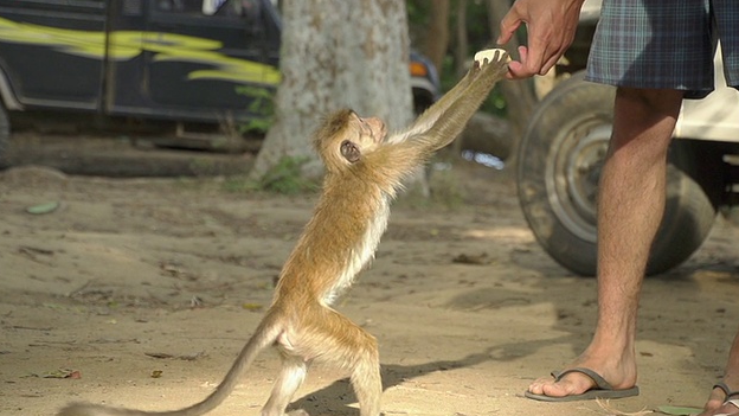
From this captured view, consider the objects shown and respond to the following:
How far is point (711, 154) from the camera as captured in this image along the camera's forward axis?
6.74 m

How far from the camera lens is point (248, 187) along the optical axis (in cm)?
1117

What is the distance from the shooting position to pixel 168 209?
9415 millimetres

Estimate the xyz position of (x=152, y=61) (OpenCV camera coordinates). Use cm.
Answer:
(-212, -143, 1253)

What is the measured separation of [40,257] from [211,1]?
6.88m

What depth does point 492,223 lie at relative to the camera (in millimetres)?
10304

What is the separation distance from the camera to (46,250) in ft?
21.4

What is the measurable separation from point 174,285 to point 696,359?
2.69 metres

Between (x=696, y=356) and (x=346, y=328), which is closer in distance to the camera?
(x=346, y=328)

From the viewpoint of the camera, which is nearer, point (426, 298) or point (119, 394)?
point (119, 394)

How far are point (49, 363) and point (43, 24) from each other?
826cm

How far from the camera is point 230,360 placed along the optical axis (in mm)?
4567

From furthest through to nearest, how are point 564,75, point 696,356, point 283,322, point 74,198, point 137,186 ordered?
point 137,186 > point 74,198 > point 564,75 > point 696,356 > point 283,322

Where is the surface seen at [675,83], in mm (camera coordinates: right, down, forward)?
(946, -384, 3970)

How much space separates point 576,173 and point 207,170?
6.86 m

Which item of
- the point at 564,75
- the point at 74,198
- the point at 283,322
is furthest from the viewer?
the point at 74,198

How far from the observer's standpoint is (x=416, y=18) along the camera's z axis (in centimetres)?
2222

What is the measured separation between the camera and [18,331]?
4907 millimetres

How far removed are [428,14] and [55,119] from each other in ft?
33.7

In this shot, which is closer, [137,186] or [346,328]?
[346,328]

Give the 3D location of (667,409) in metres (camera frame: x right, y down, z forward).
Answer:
(0.93, 0.63, 3.99)

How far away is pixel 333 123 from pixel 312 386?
3.00 ft

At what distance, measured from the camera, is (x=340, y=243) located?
367 centimetres
